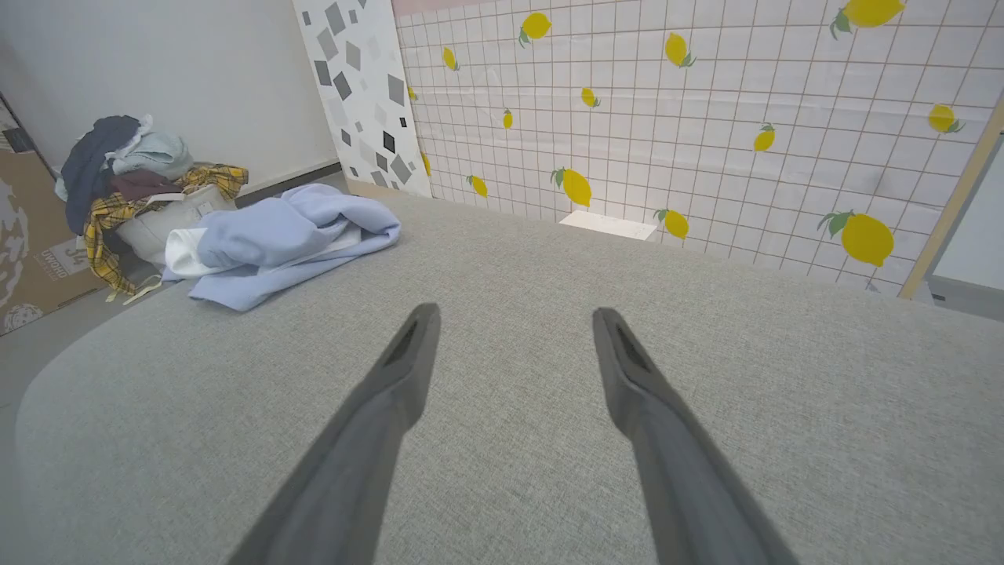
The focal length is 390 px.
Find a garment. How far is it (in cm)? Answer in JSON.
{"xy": [267, 240], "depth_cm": 36.8}
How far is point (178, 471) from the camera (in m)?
0.236
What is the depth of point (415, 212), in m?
0.542
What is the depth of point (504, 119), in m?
1.030
